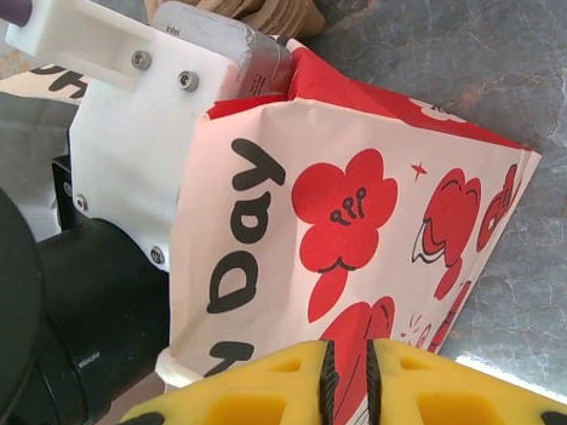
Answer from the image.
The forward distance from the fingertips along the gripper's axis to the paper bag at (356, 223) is 60mm.
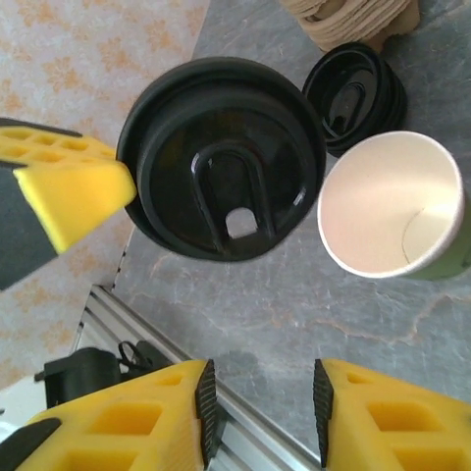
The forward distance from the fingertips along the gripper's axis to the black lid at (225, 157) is 82mm.
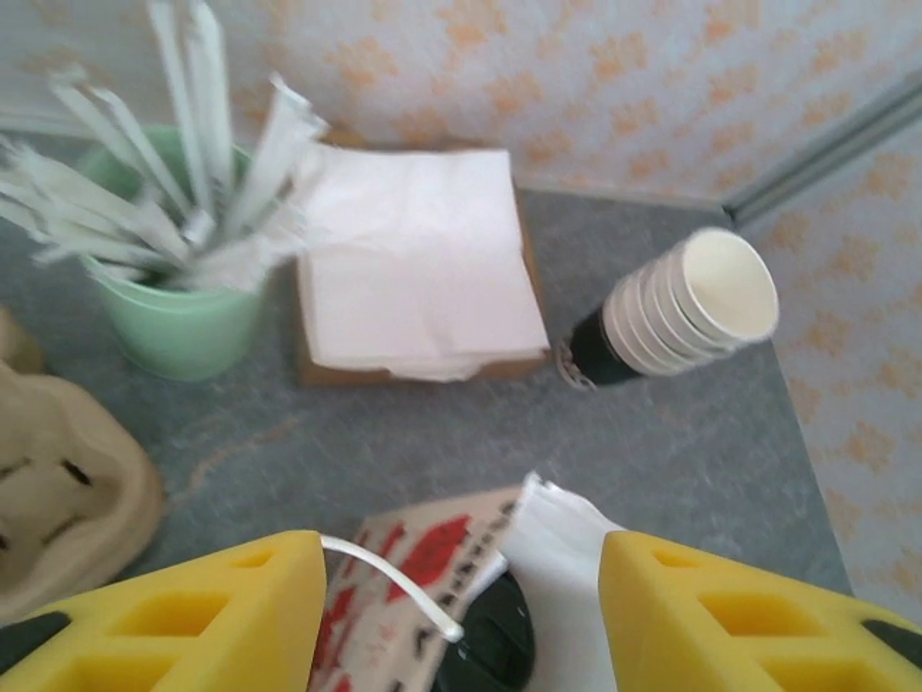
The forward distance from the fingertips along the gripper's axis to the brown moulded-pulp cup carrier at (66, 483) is 175mm.
